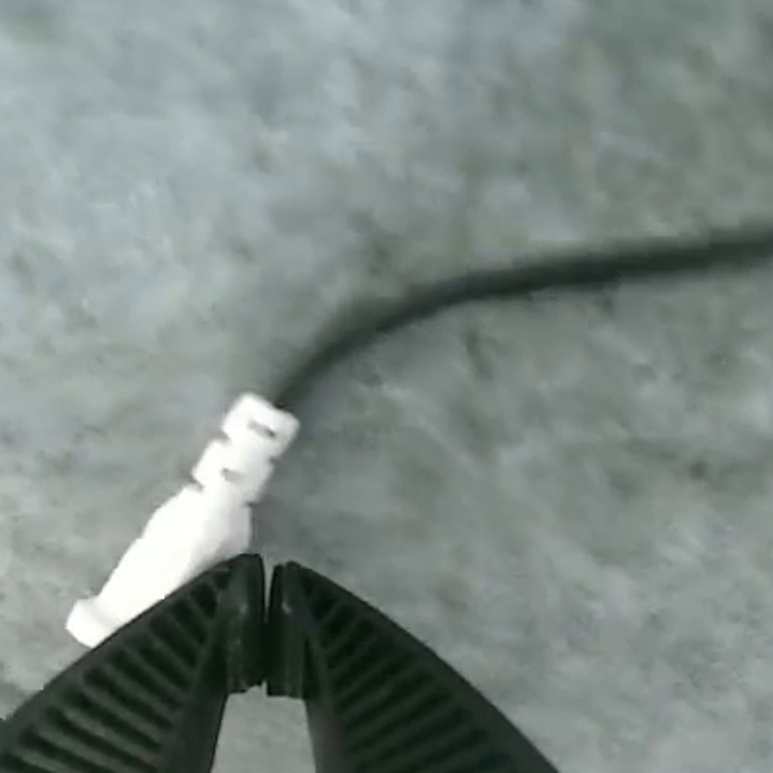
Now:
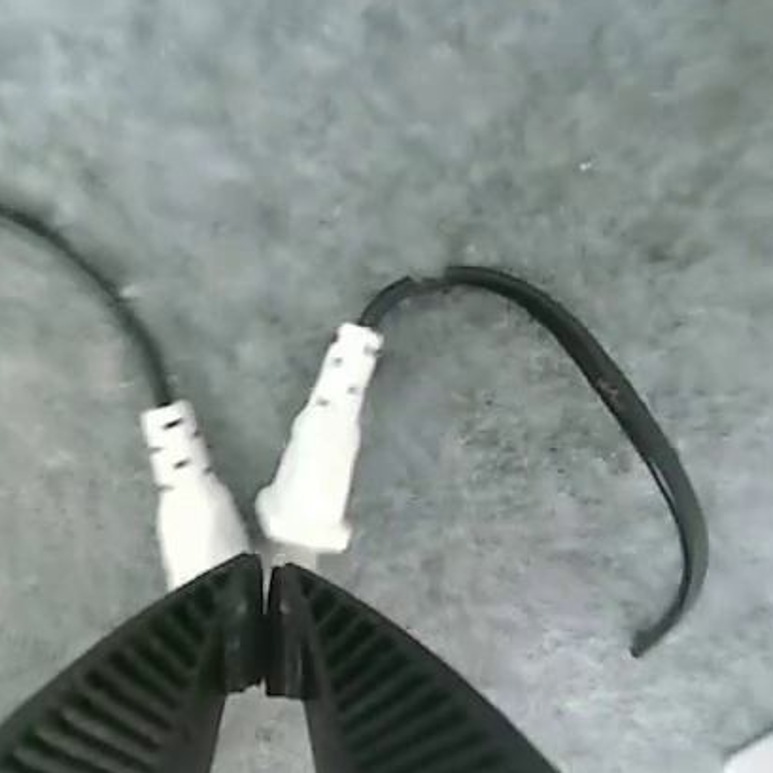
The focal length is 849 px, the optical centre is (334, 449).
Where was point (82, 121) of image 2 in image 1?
[369, 183]
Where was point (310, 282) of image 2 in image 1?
[645, 373]
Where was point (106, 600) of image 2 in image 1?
hidden
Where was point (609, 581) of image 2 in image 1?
out of view
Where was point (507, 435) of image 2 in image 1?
out of view
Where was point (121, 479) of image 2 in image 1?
hidden
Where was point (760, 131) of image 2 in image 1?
out of view
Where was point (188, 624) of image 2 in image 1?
on the gripper
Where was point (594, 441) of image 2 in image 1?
out of view
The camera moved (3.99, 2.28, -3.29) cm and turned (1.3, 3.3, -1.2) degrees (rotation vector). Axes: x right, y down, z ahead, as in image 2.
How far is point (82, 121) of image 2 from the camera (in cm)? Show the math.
Same point in image 1: (369, 183)
Lens distortion: small
With the camera's turn undone = (369, 183) rotated by (-1.3, -3.3, 1.2) degrees = (325, 205)
Shift in x = 325 − 82 = 243 px
Pixels from centre = 325 − 334 = -9 px
Depth = (focal length × move right − pixels from centre × move ahead) ÷ shift = (849 × 3.99 − (-9) × (-3.29)) ÷ 243 = (3387.51 − 29.61) ÷ 243 = 3357.9 ÷ 243 = 13.8 cm
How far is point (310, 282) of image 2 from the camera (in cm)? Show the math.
Same point in image 1: (645, 373)
Lens distortion: small
With the camera's turn undone = (645, 373) rotated by (-1.3, -3.3, 1.2) degrees = (591, 400)
Shift in x = 591 − 310 = 281 px
Pixels from centre = 591 − 334 = 257 px
Depth = (focal length × move right − pixels from centre × move ahead) ÷ shift = (849 × 3.99 − 257 × (-3.29)) ÷ 281 = (3387.51 − (-845.53)) ÷ 281 = 4233.04 ÷ 281 = 15.1 cm
